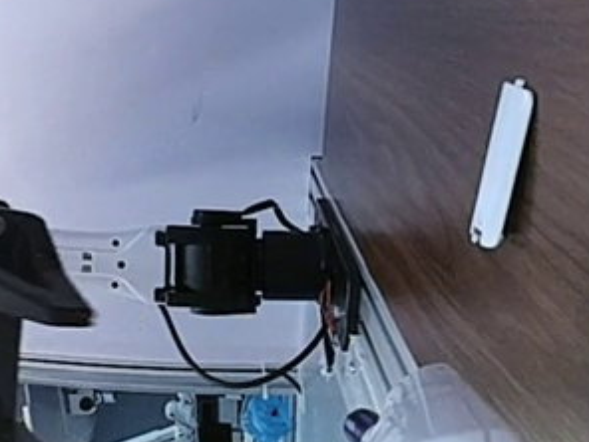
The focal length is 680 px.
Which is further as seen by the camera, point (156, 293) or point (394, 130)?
point (156, 293)

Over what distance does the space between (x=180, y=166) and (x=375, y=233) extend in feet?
1.22

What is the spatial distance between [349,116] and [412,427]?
0.50 metres

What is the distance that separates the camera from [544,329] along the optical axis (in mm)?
214

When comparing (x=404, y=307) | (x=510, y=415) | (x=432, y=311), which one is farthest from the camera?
(x=404, y=307)

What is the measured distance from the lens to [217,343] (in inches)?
33.51

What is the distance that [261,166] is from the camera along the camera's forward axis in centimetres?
78.3

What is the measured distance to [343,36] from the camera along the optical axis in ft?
2.05

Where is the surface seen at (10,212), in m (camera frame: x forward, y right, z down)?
(0.217, -0.097, -0.001)

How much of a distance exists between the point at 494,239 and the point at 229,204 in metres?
0.58

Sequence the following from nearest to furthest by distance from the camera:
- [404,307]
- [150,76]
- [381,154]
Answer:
[404,307] → [381,154] → [150,76]

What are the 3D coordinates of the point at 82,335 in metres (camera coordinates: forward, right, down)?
(0.837, -0.273, 0.150)

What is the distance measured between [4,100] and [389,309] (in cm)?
54.2

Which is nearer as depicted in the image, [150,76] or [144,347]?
[150,76]

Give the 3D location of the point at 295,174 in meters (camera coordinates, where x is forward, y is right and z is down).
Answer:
(0.802, 0.001, -0.055)

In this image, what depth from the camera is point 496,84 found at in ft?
0.84

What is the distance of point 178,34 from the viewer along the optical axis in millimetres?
726

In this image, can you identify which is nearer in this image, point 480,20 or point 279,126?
point 480,20

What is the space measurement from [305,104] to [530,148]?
549 mm

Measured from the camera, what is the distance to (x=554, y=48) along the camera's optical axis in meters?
0.20

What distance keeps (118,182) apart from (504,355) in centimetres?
61.3

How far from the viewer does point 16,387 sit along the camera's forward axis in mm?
228

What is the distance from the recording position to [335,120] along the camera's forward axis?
64.3 cm
